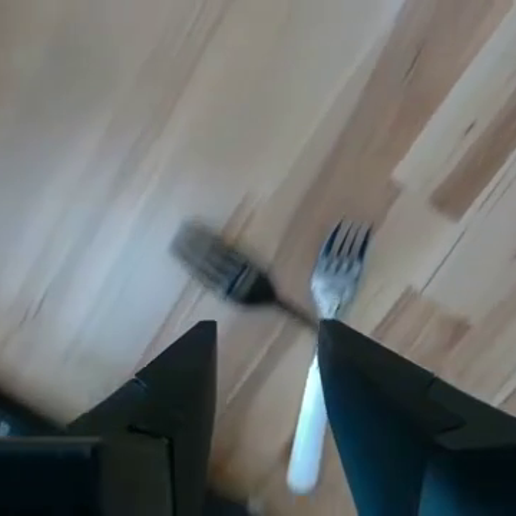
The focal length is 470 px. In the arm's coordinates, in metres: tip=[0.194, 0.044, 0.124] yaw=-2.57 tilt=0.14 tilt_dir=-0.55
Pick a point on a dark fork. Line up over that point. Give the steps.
Dark fork: at (221, 265)
Going straight down, the gripper lands at: (265, 239)
Gap right in the image ≈ -0.024 m
Gap up in the image ≈ -0.015 m
Image right, in the arm's axes = (cos(yaw), sin(yaw)) = (cos(-2.57), sin(-2.57)) = (-0.841, -0.541)
Image up, in the arm's axes = (-sin(yaw), cos(yaw)) = (0.541, -0.841)
Move = gap right * image right + gap up * image up = -0.024 * (-0.841, -0.541) + (-0.015) * (0.541, -0.841) = (0.012, 0.026) m
Target = tip + move = (0.194, 0.044) + (0.012, 0.026) = (0.206, 0.070) m
Length of the move = sqrt(0.012^2 + 0.026^2) = 0.029 m
Lined up before moving (within 0.02 m)? 0.029 >= 0.02, so no
